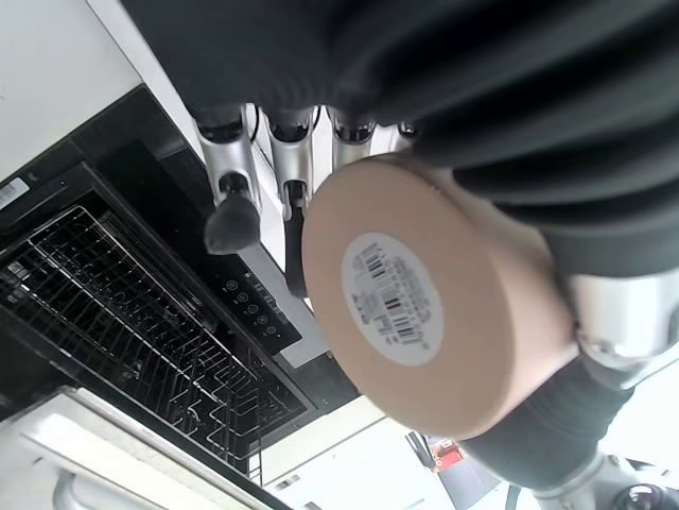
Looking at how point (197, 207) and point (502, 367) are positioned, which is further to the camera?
point (197, 207)

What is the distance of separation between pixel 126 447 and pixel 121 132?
0.979ft

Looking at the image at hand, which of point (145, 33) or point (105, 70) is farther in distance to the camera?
point (105, 70)

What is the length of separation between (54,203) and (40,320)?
0.559 feet

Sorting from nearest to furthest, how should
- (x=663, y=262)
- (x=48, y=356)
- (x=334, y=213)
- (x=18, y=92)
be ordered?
(x=663, y=262), (x=334, y=213), (x=48, y=356), (x=18, y=92)

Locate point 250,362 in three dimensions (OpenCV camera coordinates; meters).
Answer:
(-0.167, 0.155, 0.577)

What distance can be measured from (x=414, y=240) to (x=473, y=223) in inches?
0.61

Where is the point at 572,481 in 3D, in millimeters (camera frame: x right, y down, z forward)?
(114, 105, 167)

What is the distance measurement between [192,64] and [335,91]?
30 millimetres

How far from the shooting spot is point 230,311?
480 millimetres

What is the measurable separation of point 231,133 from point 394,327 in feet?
0.248

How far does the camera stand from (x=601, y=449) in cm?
17.0

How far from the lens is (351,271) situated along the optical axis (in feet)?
0.327

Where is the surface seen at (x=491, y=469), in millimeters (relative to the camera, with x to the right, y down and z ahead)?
(79, 106, 181)

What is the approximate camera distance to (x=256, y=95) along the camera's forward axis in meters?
0.073

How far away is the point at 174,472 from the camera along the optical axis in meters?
0.274

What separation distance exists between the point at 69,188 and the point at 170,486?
31.9 cm

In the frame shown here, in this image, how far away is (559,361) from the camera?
0.261 feet

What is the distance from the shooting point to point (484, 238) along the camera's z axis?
0.066 m

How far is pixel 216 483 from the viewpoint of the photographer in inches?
11.55

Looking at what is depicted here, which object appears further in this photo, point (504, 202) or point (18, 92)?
point (18, 92)

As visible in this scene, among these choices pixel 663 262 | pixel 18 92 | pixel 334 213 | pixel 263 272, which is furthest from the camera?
pixel 263 272

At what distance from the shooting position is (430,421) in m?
0.095
